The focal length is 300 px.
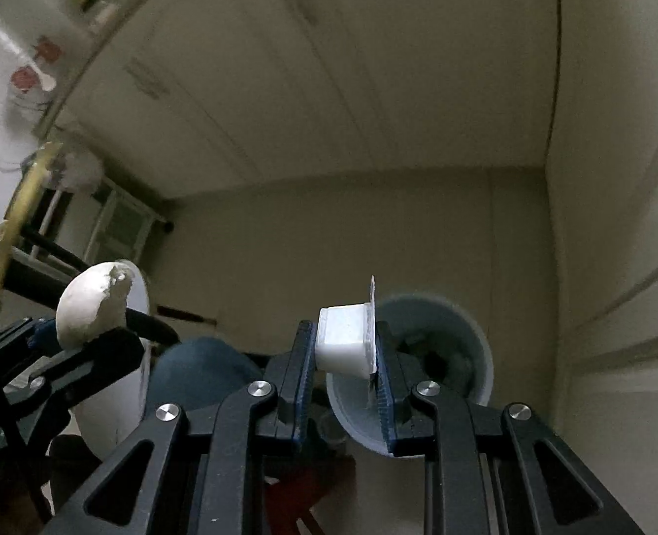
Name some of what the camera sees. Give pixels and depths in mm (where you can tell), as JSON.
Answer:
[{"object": "foil lid", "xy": [373, 340], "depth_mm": 113}, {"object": "blue-clad knee", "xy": [196, 371]}]

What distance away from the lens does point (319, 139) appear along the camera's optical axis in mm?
724

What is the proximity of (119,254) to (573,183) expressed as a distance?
149.9 cm

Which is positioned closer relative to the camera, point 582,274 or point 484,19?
point 484,19

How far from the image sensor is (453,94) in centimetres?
50.0

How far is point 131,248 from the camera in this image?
3.694 feet

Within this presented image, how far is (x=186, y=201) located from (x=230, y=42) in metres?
0.915

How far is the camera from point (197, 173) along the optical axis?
97.0cm

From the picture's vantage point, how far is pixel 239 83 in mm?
570

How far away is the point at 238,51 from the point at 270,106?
168 mm

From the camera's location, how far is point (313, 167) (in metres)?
0.850

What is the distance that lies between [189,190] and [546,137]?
121.0cm

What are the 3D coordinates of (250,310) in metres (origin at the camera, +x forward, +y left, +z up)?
(0.897, 0.239, -0.130)

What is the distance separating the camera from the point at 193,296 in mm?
1027

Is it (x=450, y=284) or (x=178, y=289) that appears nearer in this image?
(x=450, y=284)

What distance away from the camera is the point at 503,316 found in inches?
23.50

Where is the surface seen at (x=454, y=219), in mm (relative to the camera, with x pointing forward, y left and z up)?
(715, -317, 119)

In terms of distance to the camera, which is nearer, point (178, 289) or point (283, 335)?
point (283, 335)
